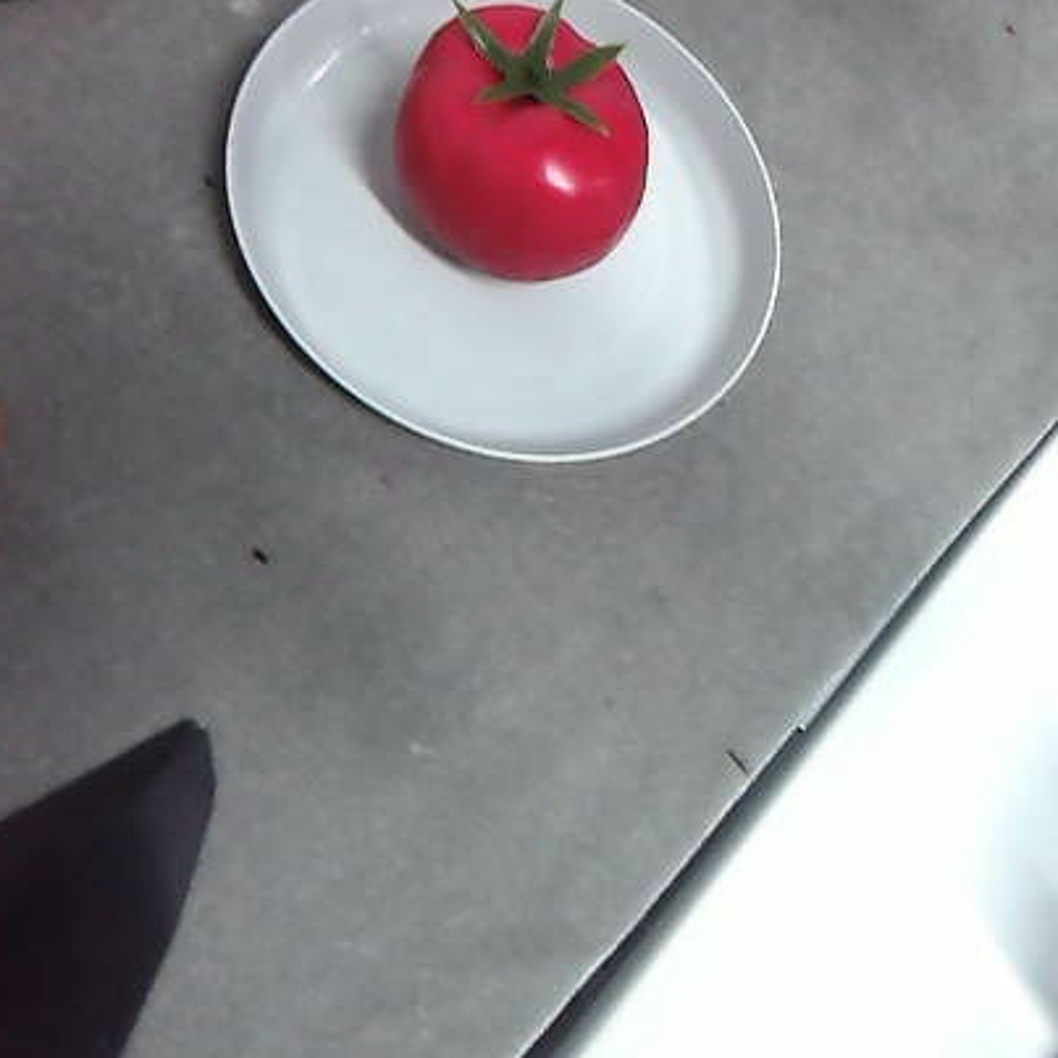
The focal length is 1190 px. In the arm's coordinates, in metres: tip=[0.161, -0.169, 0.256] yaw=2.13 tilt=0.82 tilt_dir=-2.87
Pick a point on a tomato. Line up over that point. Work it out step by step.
Tomato: pixel (523, 132)
Spot straight below the gripper: (414, 909)
Error right in the picture ≈ 0.007 m
Error up in the picture ≈ 0.208 m
Picture right, in the arm's axes = (cos(yaw), sin(yaw)) = (cos(2.13), sin(2.13)) = (-0.531, 0.848)
Picture up, in the arm's axes = (-sin(yaw), cos(yaw)) = (-0.848, -0.531)
Move = error right × picture right + error up × picture up = 0.007 × (-0.531, 0.848) + 0.208 × (-0.848, -0.531) = (-0.180, -0.105) m
New position = tip + move = (0.161, -0.169) + (-0.180, -0.105) = (-0.019, -0.274) m
Distance to move = √((-0.180)² + (-0.105)²) = 0.208 m
Lined up before moving (within 0.02 m)? 0.208 ≥ 0.02, so no
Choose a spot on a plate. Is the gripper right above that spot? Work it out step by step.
Plate: pixel (589, 366)
Spot straight below the gripper: (414, 909)
Error right in the picture ≈ 0.043 m
Error up in the picture ≈ 0.171 m
Picture right, in the arm's axes = (cos(yaw), sin(yaw)) = (cos(2.13), sin(2.13)) = (-0.531, 0.848)
Picture up, in the arm's axes = (-sin(yaw), cos(yaw)) = (-0.848, -0.531)
Move = error right × picture right + error up × picture up = 0.043 × (-0.531, 0.848) + 0.171 × (-0.848, -0.531) = (-0.168, -0.054) m
New position = tip + move = (0.161, -0.169) + (-0.168, -0.054) = (-0.007, -0.223) m
Distance to move = √((-0.168)² + (-0.054)²) = 0.176 m
Lined up (within 0.02 m)? 0.176 ≥ 0.02, so no
